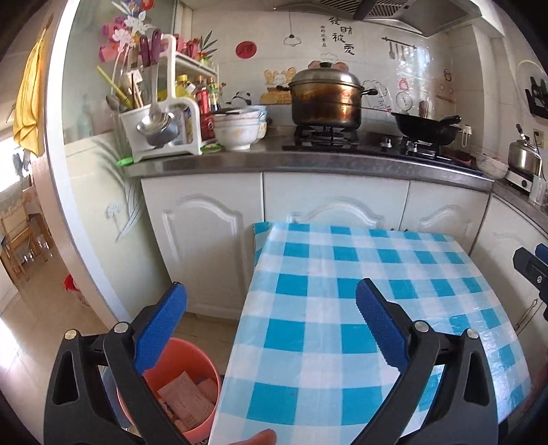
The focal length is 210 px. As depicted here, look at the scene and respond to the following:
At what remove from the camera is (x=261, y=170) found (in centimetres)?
52.4

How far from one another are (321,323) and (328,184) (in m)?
0.351

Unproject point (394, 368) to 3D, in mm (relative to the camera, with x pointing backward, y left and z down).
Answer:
(-205, -176, 206)

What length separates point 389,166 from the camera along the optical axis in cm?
45.0

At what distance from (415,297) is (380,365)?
17.2 cm

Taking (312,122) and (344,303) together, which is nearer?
(344,303)

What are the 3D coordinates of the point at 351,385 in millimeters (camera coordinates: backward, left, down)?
(-198, -106, 211)

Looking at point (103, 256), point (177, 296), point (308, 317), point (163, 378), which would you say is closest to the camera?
point (177, 296)

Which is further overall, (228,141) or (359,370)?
(228,141)

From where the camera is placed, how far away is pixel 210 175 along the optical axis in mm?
545

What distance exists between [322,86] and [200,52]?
21.11 inches

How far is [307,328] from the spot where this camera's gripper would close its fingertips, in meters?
0.210

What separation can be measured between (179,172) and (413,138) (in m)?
0.858

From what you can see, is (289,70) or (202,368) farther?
(289,70)

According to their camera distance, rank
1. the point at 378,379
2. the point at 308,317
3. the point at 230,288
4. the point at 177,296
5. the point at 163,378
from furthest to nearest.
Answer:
the point at 230,288 > the point at 163,378 > the point at 308,317 > the point at 378,379 > the point at 177,296

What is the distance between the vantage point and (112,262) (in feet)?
1.788

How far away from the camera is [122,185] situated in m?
0.582

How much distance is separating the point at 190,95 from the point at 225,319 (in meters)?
0.939

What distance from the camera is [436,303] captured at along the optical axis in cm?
29.5

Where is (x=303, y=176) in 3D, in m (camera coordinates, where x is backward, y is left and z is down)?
(-0.520, -0.084, -0.119)

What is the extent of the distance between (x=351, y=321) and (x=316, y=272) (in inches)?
5.16

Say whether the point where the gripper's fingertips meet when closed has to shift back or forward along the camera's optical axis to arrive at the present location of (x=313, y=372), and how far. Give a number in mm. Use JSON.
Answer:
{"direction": "forward", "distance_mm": 91}

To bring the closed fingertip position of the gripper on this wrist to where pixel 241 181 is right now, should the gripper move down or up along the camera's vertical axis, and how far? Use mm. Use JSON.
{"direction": "up", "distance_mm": 145}

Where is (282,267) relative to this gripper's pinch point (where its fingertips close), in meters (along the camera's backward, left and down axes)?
(-0.291, -0.024, 0.054)

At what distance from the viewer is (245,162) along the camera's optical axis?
0.497 m

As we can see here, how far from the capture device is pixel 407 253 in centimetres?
44.5

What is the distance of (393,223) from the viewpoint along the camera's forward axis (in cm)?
54.8
